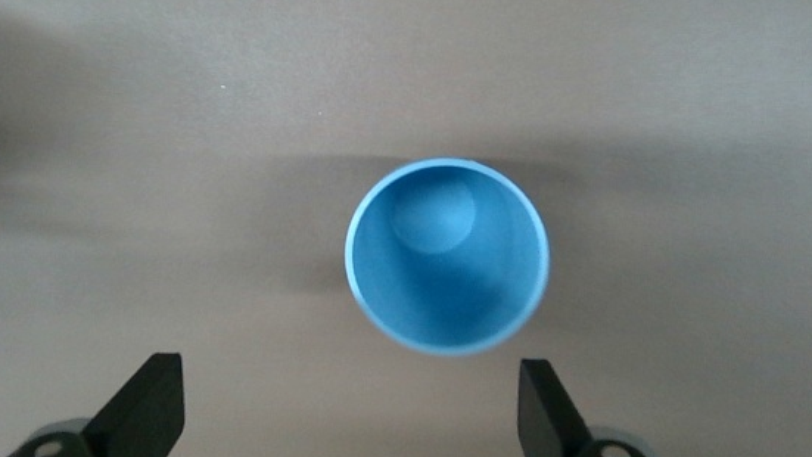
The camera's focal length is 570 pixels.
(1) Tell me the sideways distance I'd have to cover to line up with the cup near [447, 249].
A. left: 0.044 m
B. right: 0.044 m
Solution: B
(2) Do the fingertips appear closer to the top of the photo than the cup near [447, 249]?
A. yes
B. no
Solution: B
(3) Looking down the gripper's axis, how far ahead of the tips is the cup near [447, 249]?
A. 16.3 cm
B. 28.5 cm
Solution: A
